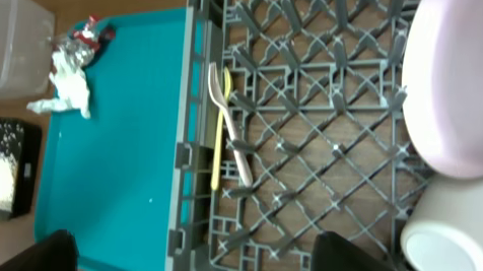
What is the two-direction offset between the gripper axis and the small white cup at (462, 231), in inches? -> Go 7in to the right and 4in down.
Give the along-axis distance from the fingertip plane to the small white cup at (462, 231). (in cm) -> Around 11cm forward.
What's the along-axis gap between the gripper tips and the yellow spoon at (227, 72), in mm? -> Estimated 353mm.
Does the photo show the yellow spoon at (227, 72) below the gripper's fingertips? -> No.
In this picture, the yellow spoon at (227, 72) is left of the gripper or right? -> Right, I think.
